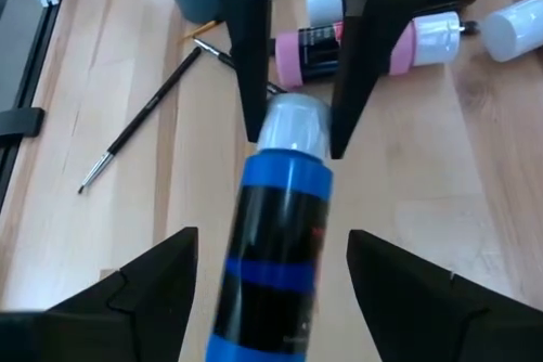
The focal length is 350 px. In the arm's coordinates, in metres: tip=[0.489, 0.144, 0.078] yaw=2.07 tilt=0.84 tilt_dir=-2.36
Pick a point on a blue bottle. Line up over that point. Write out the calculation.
Blue bottle: at (260, 332)
Where the gripper would land: (276, 243)
Error right in the image: about -0.007 m
Error up in the image: about -0.025 m
Image right, in the arm's axes = (cos(yaw), sin(yaw)) = (cos(2.07), sin(2.07)) = (-0.479, 0.878)
Image up, in the arm's axes = (-sin(yaw), cos(yaw)) = (-0.878, -0.479)
Move = error right * image right + error up * image up = -0.007 * (-0.479, 0.878) + (-0.025) * (-0.878, -0.479) = (0.025, 0.006) m
Target = tip + move = (0.489, 0.144) + (0.025, 0.006) = (0.514, 0.150) m
Length of the move = sqrt(0.025^2 + 0.006^2) = 0.026 m
Lined up already (within 0.02 m)? 0.026 >= 0.02, so no
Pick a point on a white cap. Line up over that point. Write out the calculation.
White cap: at (520, 27)
Where the gripper would land: (276, 243)
Error right in the image: about 0.121 m
Error up in the image: about 0.120 m
Image right, in the arm's axes = (cos(yaw), sin(yaw)) = (cos(2.07), sin(2.07)) = (-0.479, 0.878)
Image up, in the arm's axes = (-sin(yaw), cos(yaw)) = (-0.878, -0.479)
Move = error right * image right + error up * image up = 0.121 * (-0.479, 0.878) + 0.120 * (-0.878, -0.479) = (-0.163, 0.049) m
Target = tip + move = (0.489, 0.144) + (-0.163, 0.049) = (0.326, 0.193) m
Length of the move = sqrt((-0.163)^2 + 0.049^2) = 0.170 m
Lined up already (within 0.02 m)? 0.170 >= 0.02, so no
